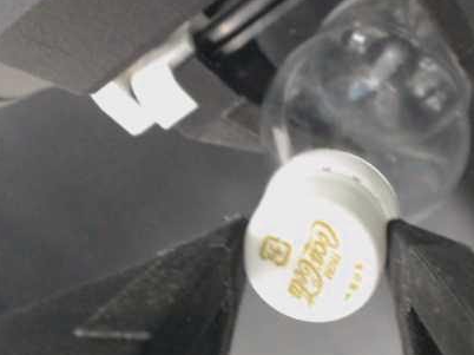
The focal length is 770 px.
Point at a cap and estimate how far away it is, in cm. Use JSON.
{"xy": [316, 230], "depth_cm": 16.2}
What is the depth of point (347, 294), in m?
0.166
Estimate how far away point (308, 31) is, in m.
0.352
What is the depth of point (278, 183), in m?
0.171
